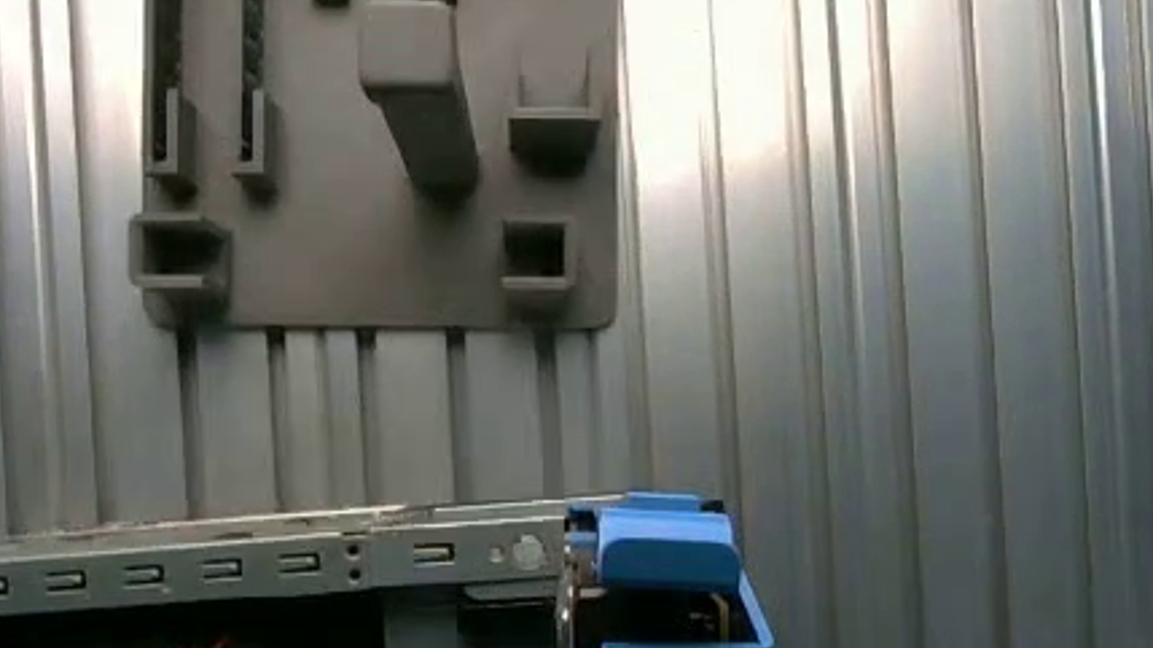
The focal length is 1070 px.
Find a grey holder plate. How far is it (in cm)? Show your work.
Location: (296, 213)
Endpoints: (146, 69), (614, 69)
Apparent span = 614 − 146 = 468 px
True span ≈ 19.9 cm
Distance = focal length × true span / apparent span = 1070 × 19.9 / 468 = 45.5 cm
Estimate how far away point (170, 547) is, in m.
0.300
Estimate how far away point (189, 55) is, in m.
0.462
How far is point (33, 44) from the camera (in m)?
0.469
